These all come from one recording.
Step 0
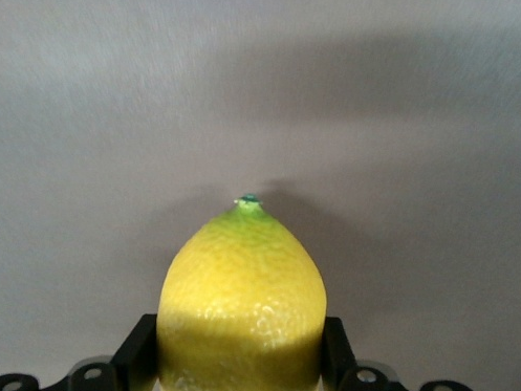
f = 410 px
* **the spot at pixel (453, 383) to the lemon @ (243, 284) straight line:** 6.4 cm.
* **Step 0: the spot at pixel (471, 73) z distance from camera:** 16.3 cm.
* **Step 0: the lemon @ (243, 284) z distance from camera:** 12.9 cm.
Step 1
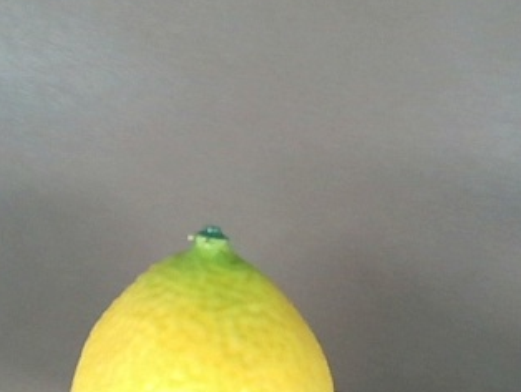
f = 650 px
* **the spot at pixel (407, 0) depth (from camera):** 27.8 cm.
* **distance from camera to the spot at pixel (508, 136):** 28.4 cm.
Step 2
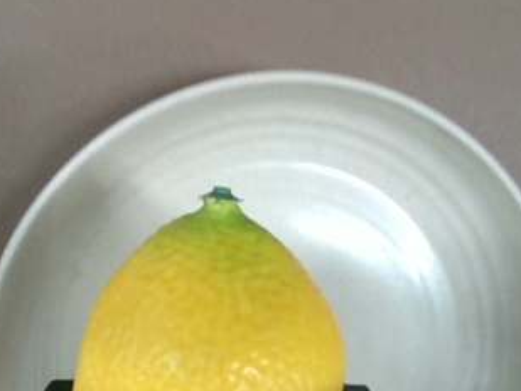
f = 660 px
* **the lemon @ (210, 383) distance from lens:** 12.1 cm.
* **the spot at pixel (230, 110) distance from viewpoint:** 20.9 cm.
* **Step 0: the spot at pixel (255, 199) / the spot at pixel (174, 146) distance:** 4.6 cm.
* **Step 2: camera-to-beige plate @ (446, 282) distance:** 23.6 cm.
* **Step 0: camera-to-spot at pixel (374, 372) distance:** 11.3 cm.
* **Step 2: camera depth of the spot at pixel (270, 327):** 12.9 cm.
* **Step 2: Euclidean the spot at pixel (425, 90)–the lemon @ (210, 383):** 15.5 cm.
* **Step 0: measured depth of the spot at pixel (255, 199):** 16.0 cm.
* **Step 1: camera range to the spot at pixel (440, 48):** 28.0 cm.
